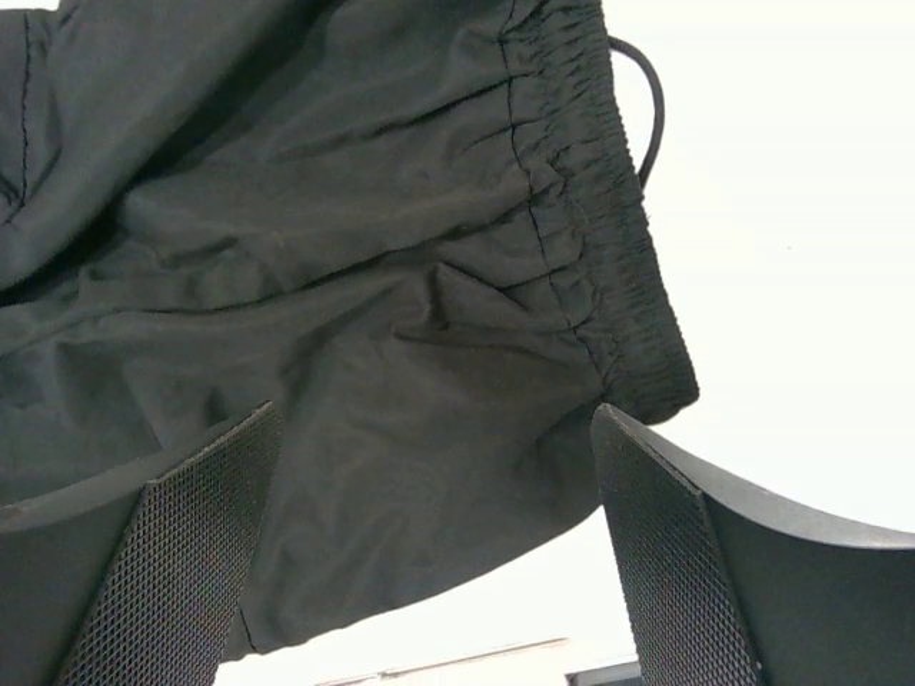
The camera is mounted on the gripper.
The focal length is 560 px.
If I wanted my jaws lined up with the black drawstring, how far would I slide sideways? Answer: right: 7cm
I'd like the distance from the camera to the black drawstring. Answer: 23cm
